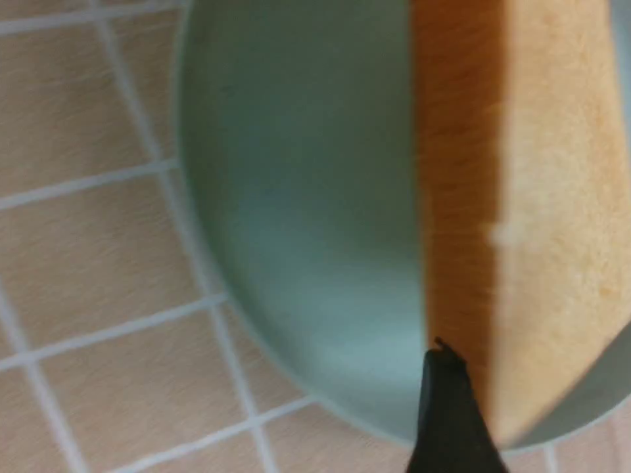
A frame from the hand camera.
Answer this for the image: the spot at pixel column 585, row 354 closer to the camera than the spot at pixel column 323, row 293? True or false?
true
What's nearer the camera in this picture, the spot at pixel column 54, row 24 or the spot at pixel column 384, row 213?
spot at pixel column 54, row 24
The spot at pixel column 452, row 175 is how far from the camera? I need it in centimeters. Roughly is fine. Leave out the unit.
12
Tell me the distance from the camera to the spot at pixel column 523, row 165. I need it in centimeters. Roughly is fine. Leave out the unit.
11
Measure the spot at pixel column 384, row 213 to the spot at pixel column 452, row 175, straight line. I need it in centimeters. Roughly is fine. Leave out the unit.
6
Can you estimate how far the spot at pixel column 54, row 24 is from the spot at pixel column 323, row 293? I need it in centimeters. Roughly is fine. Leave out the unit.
9
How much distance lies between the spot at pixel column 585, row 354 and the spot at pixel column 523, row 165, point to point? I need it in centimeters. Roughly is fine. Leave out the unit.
4
